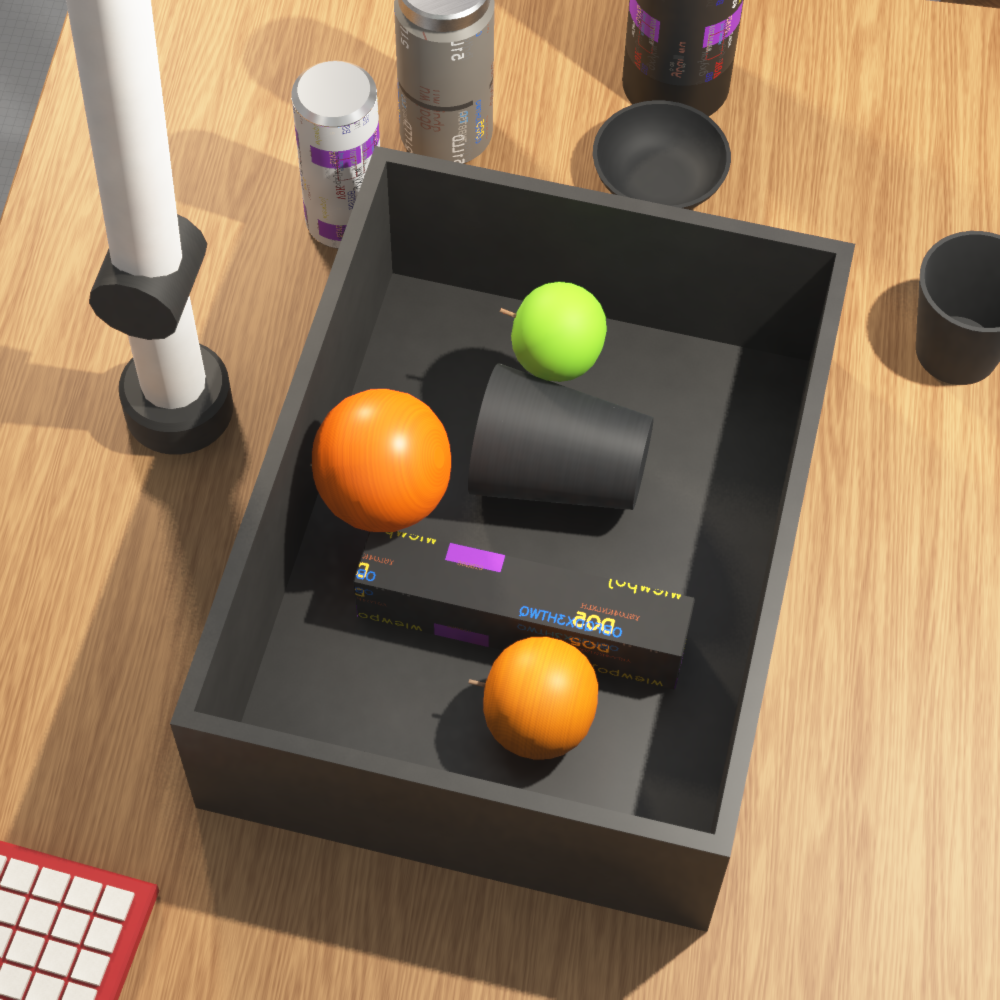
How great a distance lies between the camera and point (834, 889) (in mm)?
1195

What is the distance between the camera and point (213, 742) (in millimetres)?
1118

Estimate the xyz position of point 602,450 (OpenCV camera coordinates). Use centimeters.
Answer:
(6.1, -2.9, 125.2)

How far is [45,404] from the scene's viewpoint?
1349 mm

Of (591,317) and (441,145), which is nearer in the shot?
(591,317)

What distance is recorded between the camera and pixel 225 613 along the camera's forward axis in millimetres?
1143

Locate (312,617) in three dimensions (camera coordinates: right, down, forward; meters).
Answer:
(-0.113, 0.071, 1.273)

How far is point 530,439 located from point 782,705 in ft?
0.71

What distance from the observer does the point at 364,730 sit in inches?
48.68

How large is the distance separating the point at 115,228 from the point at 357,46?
1.328 ft

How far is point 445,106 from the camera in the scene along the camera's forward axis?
138.7 centimetres

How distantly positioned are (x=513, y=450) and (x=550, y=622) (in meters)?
0.11

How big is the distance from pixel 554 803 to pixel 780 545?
7.81 inches

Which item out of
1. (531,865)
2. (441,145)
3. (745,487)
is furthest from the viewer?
(441,145)

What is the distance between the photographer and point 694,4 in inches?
53.79

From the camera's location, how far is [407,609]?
1.25m

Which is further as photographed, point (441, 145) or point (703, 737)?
point (441, 145)
